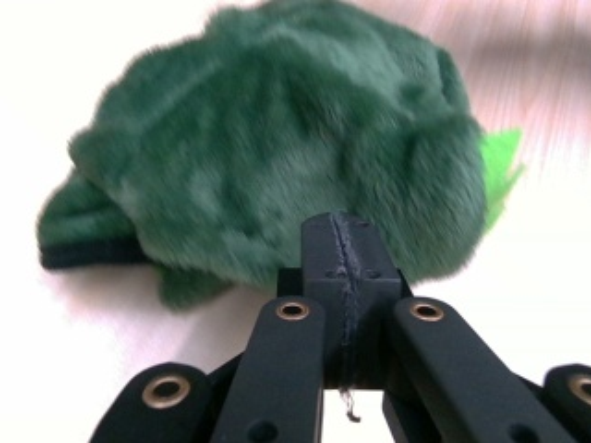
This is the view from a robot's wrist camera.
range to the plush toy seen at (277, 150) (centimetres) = 12.7
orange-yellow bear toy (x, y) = Orange-yellow bear toy not visible.
